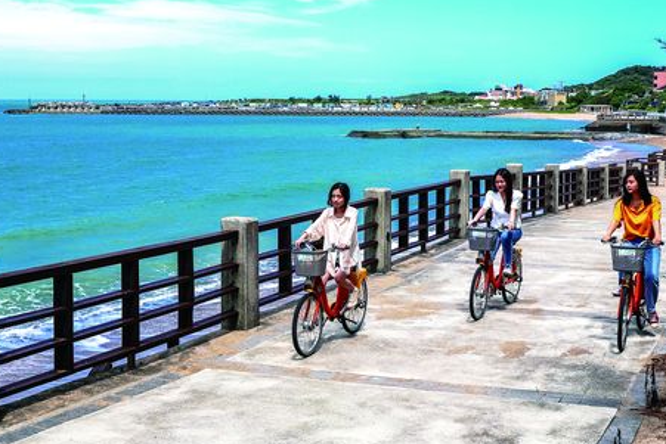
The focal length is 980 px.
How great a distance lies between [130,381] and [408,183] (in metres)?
60.4

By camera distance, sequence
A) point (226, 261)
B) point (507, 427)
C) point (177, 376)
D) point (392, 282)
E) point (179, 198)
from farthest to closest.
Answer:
point (179, 198), point (392, 282), point (226, 261), point (177, 376), point (507, 427)

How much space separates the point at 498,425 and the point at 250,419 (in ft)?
6.24

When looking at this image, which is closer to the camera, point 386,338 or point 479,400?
point 479,400

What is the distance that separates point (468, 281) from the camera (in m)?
14.3

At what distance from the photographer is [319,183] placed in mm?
67468

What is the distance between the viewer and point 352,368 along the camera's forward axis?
9.25m

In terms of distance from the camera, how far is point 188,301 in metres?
10.3

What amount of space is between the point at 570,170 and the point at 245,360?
1875cm

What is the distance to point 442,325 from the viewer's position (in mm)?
11165

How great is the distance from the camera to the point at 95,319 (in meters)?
18.9

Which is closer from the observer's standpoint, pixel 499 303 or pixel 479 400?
pixel 479 400

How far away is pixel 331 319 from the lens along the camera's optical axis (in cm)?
1006

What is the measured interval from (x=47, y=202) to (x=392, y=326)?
4627 centimetres

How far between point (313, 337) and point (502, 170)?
4130 mm

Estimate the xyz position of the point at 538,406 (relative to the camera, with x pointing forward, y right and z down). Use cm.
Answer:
(798, 167, 150)

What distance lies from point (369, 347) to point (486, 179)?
10.9 metres

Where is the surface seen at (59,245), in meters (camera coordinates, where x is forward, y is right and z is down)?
(37.68, -10.49, 0.90)

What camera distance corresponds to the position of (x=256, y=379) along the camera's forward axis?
8821 millimetres

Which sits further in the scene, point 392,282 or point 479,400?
point 392,282

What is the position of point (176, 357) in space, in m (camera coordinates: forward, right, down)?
(9.77, -1.55, 1.35)

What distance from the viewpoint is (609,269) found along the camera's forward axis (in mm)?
15279

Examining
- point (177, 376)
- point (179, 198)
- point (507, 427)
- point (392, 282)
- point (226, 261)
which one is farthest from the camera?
point (179, 198)
